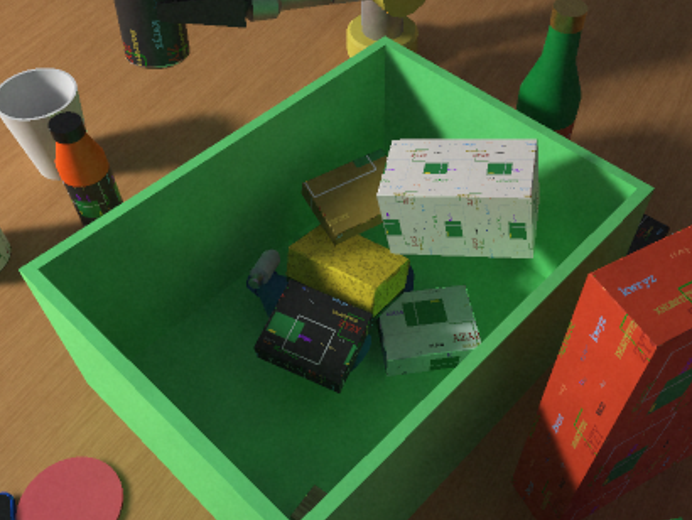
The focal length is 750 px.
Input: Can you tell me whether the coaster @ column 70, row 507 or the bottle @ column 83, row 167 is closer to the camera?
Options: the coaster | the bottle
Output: the coaster
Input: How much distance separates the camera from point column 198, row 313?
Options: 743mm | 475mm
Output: 743mm
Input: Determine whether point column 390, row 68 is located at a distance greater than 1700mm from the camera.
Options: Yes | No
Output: No
